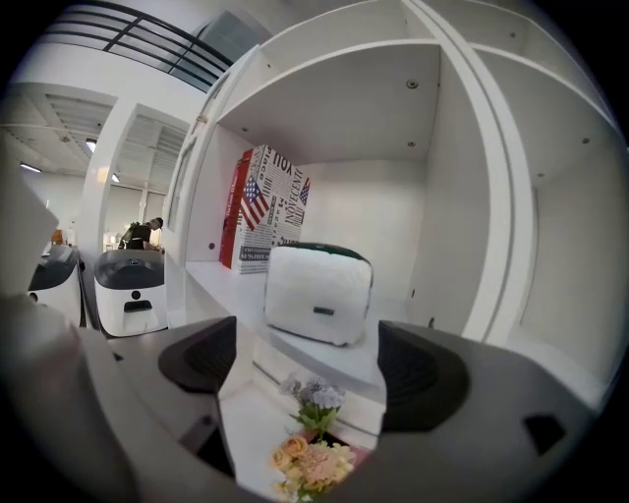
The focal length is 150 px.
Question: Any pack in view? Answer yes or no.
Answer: yes

